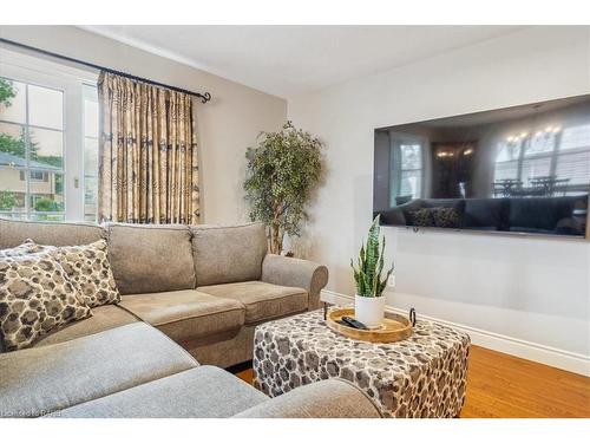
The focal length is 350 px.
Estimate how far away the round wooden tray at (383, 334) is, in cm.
148.4
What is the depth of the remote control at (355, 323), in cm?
155.2
